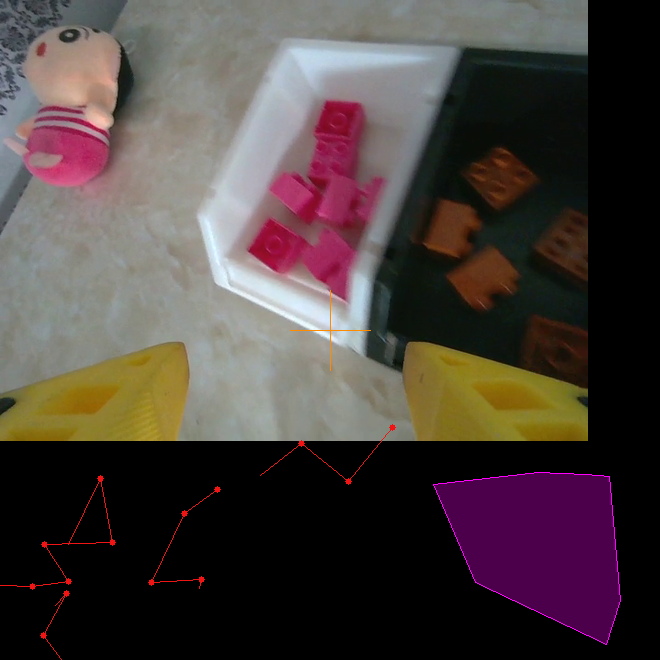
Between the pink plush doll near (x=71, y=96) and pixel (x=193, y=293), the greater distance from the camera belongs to the pink plush doll near (x=71, y=96).
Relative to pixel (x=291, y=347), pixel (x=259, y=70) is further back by 101 millimetres.
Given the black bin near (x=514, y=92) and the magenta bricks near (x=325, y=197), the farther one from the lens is the magenta bricks.
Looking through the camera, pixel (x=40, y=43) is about 375 millimetres away.
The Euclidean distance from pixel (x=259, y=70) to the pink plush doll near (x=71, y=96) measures 201 millimetres.
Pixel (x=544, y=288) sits 213 millimetres from the camera.
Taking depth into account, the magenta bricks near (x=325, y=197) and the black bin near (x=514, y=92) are 127 millimetres apart.
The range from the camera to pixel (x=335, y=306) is 218 millimetres.
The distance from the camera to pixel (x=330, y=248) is 241 millimetres.
